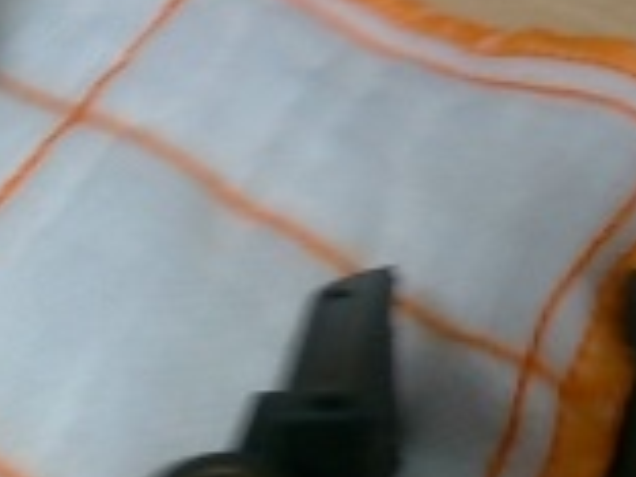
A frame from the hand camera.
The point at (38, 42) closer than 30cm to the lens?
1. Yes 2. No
1. Yes
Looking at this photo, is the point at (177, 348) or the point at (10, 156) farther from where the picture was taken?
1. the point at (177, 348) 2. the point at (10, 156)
2. the point at (10, 156)
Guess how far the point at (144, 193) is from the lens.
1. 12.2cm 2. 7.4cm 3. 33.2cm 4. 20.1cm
1. 12.2cm
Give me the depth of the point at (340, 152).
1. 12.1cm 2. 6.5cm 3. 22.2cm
1. 12.1cm
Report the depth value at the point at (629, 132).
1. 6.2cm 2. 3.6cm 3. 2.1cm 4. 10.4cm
4. 10.4cm
